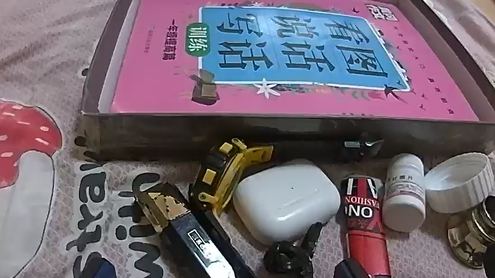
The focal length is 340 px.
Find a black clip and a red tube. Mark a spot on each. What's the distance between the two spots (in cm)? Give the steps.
Black clip: pixel (292, 261), depth ≈ 16.5 cm
Red tube: pixel (364, 230), depth ≈ 17.9 cm
Difference across the image ≈ 4.6 cm
Depth difference = 17.9 − 16.5 = 1.4 cm
Distance = √(difference across the image² + depth difference²) = √(4.6² + 1.4²) = 4.8 cm
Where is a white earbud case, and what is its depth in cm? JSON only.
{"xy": [287, 199], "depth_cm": 18.4}
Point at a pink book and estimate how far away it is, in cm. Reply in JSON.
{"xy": [278, 58], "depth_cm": 25.4}
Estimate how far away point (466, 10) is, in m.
0.354
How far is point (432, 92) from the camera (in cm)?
24.7
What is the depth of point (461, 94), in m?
0.248
